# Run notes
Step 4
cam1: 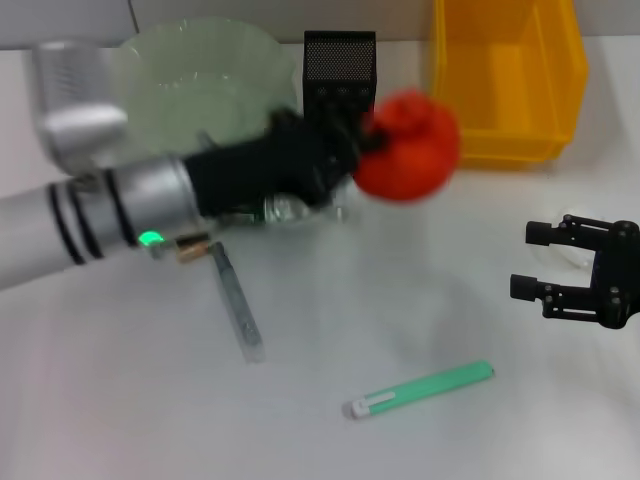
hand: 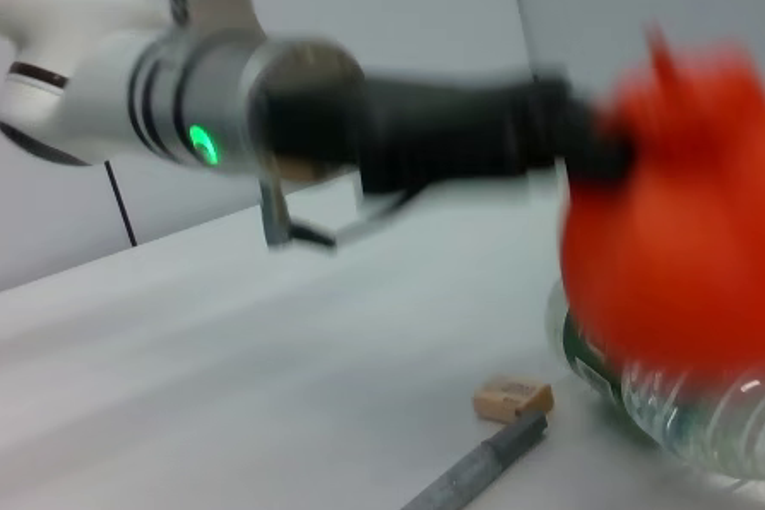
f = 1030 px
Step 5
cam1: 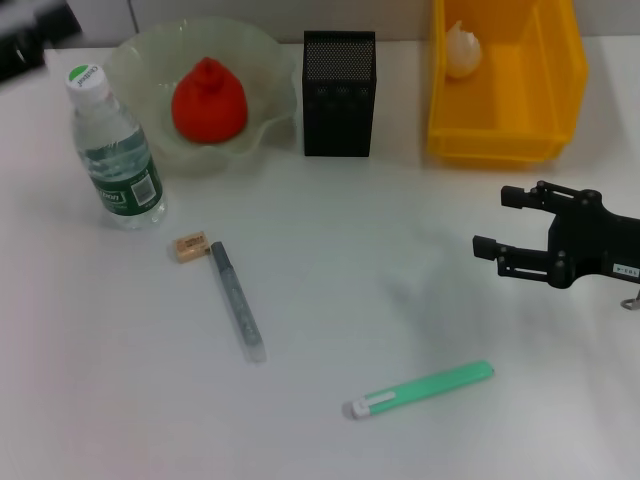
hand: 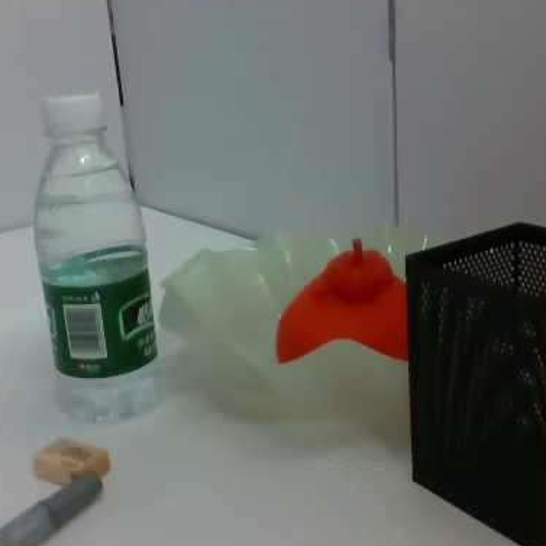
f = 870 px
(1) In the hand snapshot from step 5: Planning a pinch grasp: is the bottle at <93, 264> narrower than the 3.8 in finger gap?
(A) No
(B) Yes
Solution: (B)
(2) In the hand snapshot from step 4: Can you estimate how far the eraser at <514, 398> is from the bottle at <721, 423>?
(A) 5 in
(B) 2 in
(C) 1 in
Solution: (A)
